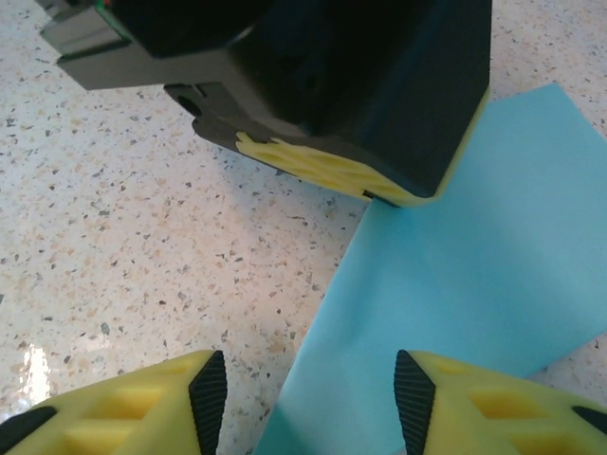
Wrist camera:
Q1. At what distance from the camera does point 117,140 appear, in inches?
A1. I'd estimate 7 in.

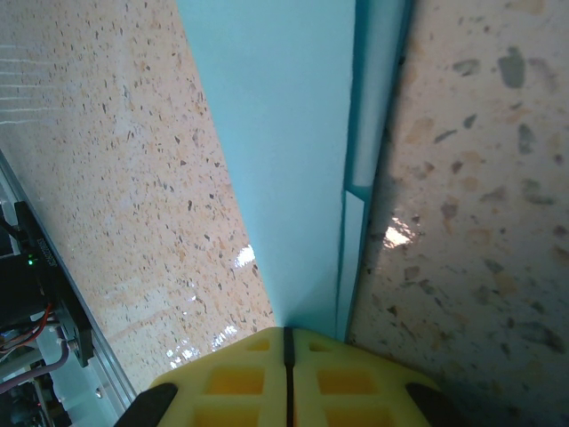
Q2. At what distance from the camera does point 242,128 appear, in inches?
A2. I'd estimate 3 in.

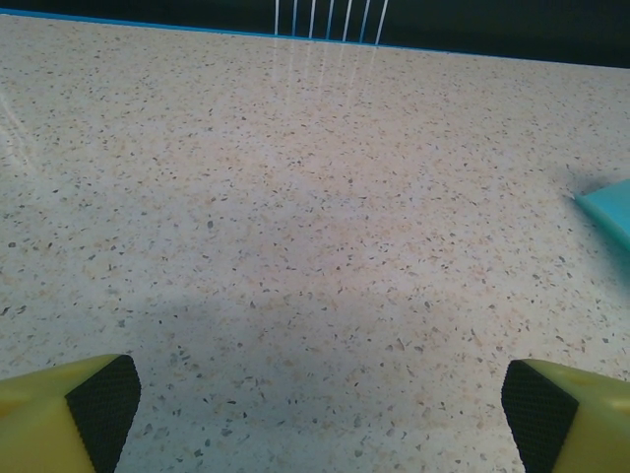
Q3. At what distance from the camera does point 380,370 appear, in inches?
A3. I'd estimate 7 in.

